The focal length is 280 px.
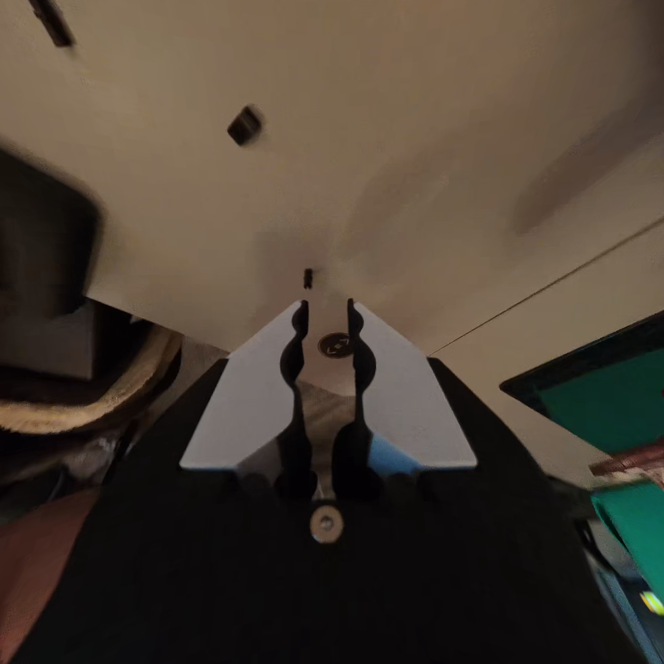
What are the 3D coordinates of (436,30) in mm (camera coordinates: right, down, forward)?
(39, -113, 104)

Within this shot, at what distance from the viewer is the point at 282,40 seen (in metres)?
0.105

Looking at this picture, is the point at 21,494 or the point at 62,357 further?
the point at 21,494

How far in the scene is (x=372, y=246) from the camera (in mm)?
172

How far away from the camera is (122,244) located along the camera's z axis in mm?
165

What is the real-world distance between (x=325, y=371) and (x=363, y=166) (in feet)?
0.591

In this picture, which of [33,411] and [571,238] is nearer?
[571,238]

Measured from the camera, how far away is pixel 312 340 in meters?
0.236

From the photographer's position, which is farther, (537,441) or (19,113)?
(537,441)

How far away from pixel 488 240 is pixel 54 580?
0.414m

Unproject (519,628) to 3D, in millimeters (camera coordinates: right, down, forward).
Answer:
(26, 41, 39)

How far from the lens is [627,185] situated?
0.490 feet

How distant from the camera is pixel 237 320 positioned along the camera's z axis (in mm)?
215

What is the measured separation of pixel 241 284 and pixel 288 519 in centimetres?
16.3

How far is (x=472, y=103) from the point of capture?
121mm

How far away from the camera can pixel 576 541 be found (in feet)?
0.168

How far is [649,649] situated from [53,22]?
7.190 metres
